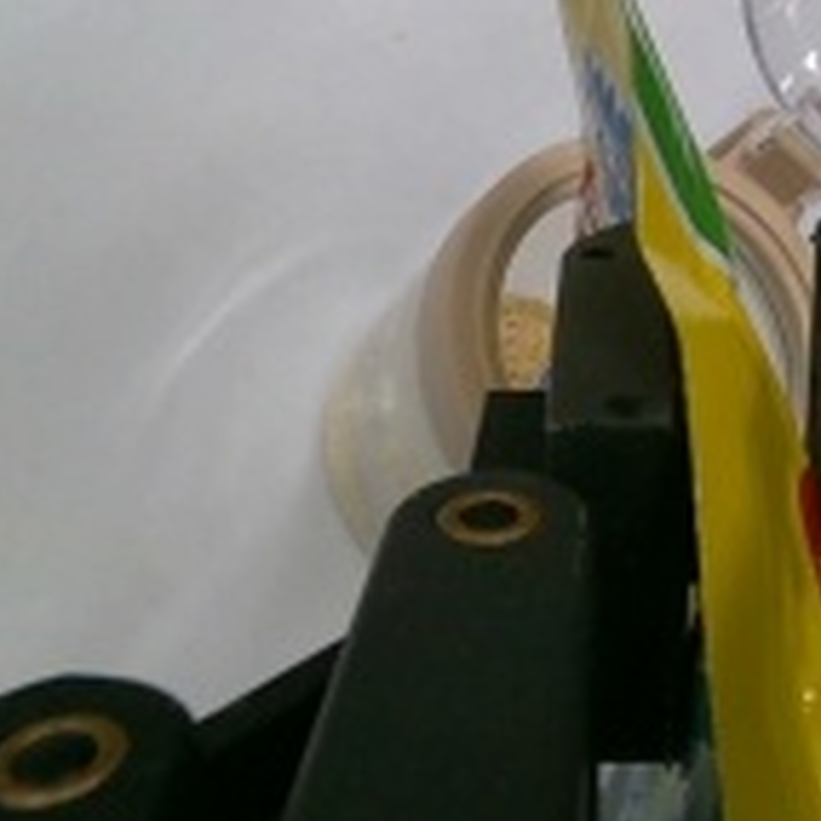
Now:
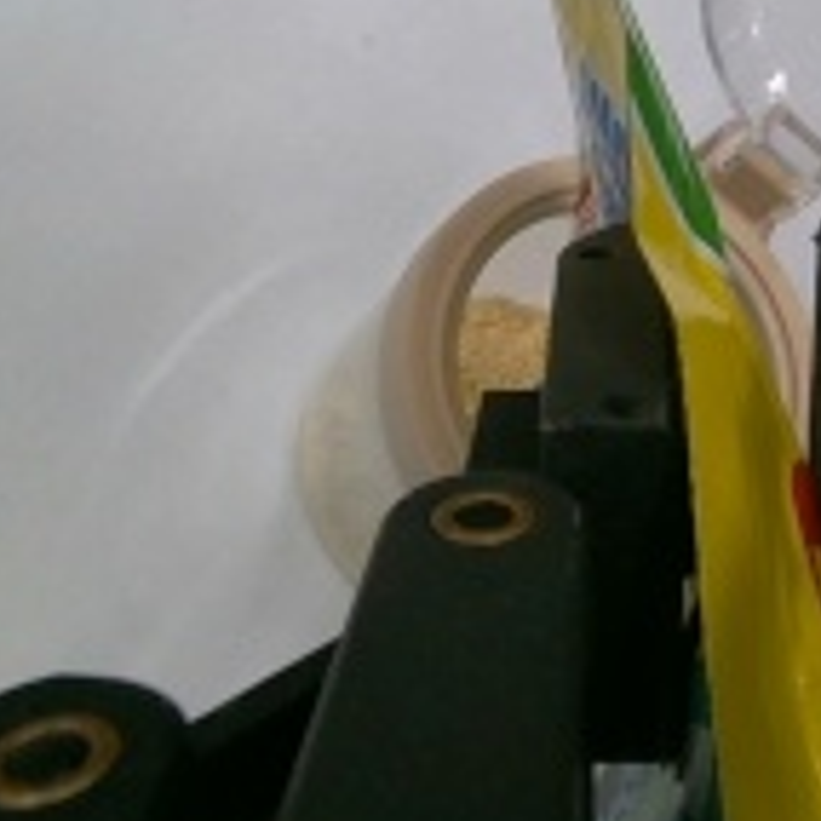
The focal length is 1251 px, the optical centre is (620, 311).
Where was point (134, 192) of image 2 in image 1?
[167, 174]
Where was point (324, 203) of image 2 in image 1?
[352, 192]
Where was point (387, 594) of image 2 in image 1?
on the gripper
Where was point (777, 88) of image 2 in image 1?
[811, 69]
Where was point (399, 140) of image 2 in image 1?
[425, 134]
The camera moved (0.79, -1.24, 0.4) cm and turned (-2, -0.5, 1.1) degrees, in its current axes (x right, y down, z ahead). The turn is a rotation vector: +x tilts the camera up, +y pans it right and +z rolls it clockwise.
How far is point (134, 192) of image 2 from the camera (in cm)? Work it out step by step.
In image 1: (167, 174)
Lens distortion: small
Corrected for the turn = (167, 174) rotated by (2, 0.5, -1.1) degrees = (174, 139)
Shift in y = 139 - 192 = -53 px
Pixels from centre = 139 - 311 = -172 px
Depth = (focal length · move down - pixels from centre · move ahead) / shift = (1251 · (-1.24) - (-172) · 0.4) / (-53) = (-1551.24 - (-68.8)) / (-53) = -1482.44 / (-53) = 28.0 cm
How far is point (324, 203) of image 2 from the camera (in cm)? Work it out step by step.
In image 1: (352, 192)
Lens distortion: small
Corrected for the turn = (352, 192) rotated by (2, 0.5, -1.1) degrees = (360, 153)
Shift in y = 153 - 203 = -50 px
Pixels from centre = 153 - 311 = -158 px
Depth = (focal length · move down - pixels from centre · move ahead) / shift = (1251 · (-1.24) - (-158) · 0.4) / (-50) = (-1551.24 - (-63.2)) / (-50) = -1488.04 / (-50) = 29.8 cm
